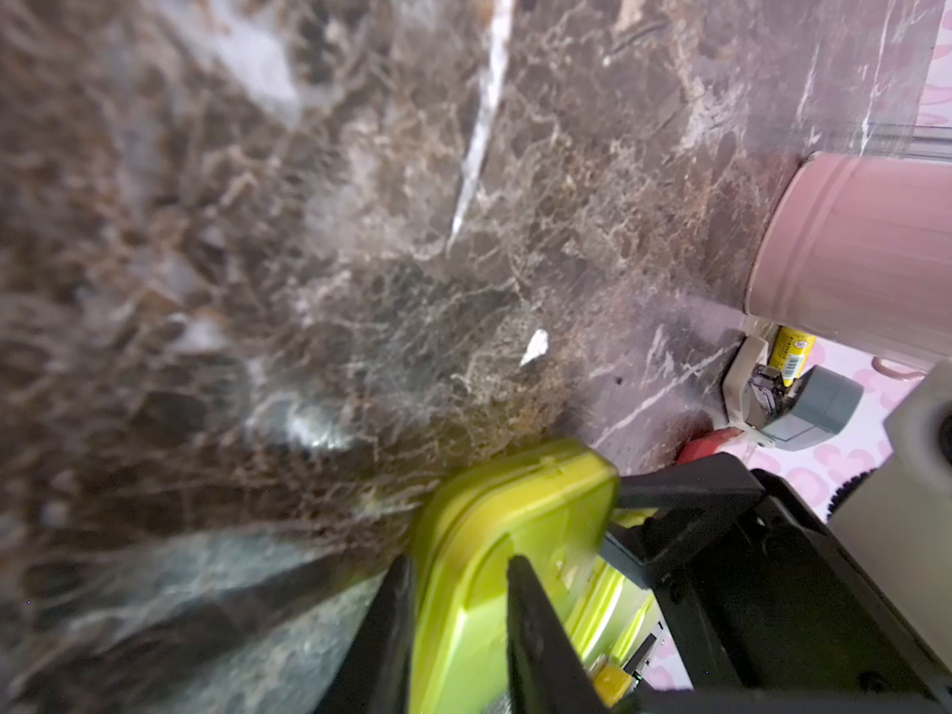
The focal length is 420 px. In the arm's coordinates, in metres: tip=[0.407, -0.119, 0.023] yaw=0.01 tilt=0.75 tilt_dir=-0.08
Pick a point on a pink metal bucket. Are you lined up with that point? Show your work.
Pink metal bucket: pixel (913, 261)
Going straight down, the gripper lands at: (459, 576)
Error right in the picture ≈ 0.227 m
Error up in the picture ≈ 0.027 m
Picture right, in the arm's axes = (cos(yaw), sin(yaw)) = (cos(0.01), sin(0.01)) = (1.000, 0.010)
Picture up, in the arm's axes = (-sin(yaw), cos(yaw)) = (-0.010, 1.000)
Move = error right × picture right + error up × picture up = 0.227 × (1.000, 0.010) + 0.027 × (-0.010, 1.000) = (0.227, 0.029) m
Target = tip + move = (0.407, -0.119) + (0.227, 0.029) = (0.634, -0.090) m
Length of the move = √(0.227² + 0.029²) = 0.229 m
Lined up (within 0.02 m)? 0.229 ≥ 0.02, so no
